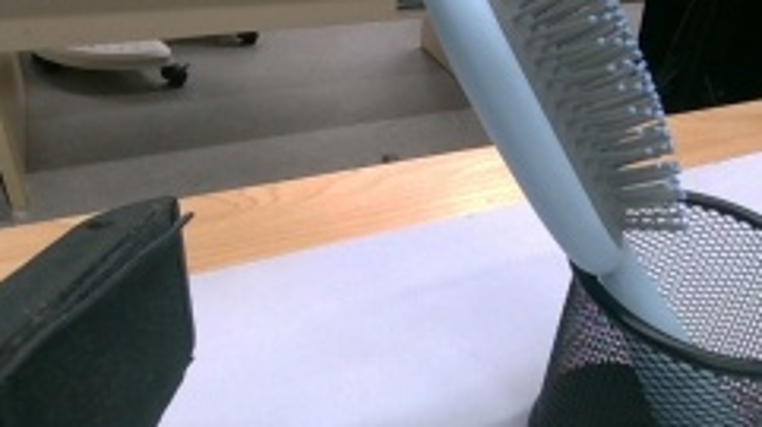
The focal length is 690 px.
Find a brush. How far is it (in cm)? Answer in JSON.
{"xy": [529, 20], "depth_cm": 15.7}
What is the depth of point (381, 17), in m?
1.502
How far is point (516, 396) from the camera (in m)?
0.292
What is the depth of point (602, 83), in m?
0.161
